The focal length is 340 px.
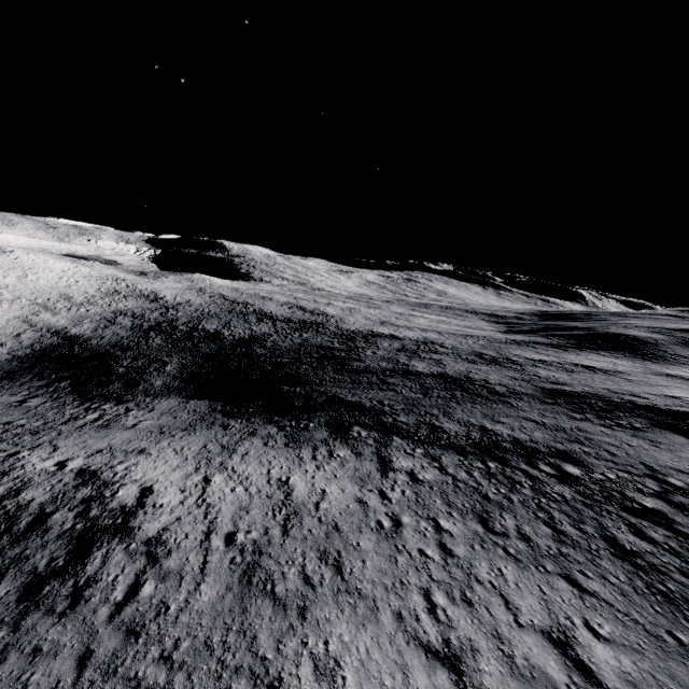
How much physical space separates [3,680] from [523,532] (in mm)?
16058

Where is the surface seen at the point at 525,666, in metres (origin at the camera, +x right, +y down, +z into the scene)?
(4.48, 7.97, 8.52)

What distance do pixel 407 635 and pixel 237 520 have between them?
7959mm

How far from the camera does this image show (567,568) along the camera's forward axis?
1188cm

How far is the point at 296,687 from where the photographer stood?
25.7 feet

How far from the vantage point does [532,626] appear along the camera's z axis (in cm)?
966

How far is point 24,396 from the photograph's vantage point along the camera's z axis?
38156 millimetres

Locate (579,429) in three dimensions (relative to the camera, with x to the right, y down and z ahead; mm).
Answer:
(16953, 6091, 24828)

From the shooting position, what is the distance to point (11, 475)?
1897 centimetres

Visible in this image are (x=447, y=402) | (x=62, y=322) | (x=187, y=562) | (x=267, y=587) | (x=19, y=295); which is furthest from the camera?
(x=19, y=295)

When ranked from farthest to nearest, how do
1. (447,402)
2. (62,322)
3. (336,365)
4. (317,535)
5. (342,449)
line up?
1. (62,322)
2. (336,365)
3. (447,402)
4. (342,449)
5. (317,535)

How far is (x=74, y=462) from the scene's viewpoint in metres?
20.9

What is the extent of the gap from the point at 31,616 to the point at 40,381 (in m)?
44.8

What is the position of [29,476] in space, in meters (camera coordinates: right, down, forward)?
(-17.20, 7.20, 18.81)

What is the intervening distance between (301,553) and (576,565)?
963 centimetres

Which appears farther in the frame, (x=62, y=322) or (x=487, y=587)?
(x=62, y=322)

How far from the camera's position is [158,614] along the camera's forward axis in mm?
9672

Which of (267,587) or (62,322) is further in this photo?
(62,322)

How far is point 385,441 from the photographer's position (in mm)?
22891

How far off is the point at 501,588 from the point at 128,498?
15968 millimetres

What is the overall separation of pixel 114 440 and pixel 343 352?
34.3 meters

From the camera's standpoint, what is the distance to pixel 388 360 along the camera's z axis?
49125mm

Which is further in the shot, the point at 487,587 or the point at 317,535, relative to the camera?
the point at 317,535
